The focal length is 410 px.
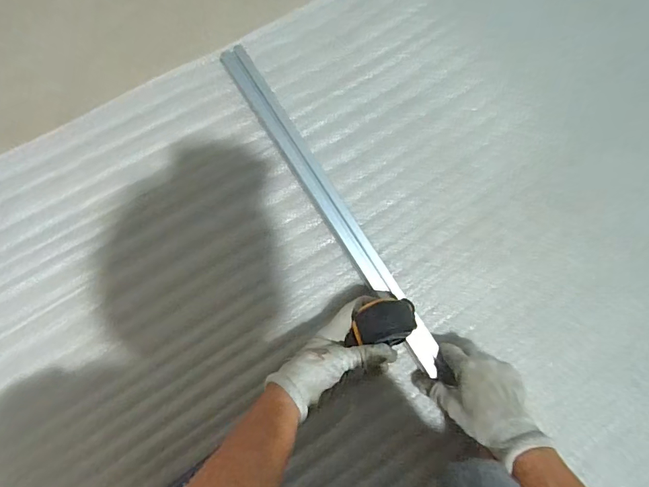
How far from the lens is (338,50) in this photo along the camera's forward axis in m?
0.576

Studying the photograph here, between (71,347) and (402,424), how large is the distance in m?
0.410

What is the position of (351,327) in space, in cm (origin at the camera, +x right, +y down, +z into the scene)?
(3.1, 9.6, 47.2)

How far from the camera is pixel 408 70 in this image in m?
0.581

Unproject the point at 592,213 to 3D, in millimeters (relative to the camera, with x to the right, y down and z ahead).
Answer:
(397, -44, 613)

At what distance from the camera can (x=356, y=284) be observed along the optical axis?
1.741 feet

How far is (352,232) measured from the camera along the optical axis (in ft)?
1.696

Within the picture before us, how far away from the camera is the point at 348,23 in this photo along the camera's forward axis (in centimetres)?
58.1

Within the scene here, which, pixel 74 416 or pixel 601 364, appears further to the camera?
pixel 601 364

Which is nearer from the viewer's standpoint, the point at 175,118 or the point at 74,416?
the point at 74,416

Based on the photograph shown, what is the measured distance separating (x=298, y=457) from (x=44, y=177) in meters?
0.467

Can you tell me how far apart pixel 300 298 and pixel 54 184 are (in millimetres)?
337

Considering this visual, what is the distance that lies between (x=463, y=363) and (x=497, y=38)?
0.453 metres

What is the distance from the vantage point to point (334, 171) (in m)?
0.547

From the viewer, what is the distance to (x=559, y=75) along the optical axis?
0.598m

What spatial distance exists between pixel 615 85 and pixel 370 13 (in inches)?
14.08

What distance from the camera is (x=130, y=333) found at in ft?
1.639

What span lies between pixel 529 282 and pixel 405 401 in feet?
0.773

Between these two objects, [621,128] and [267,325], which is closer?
[267,325]

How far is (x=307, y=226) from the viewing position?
0.542 meters

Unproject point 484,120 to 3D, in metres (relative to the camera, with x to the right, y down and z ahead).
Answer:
(0.224, -0.173, 0.580)
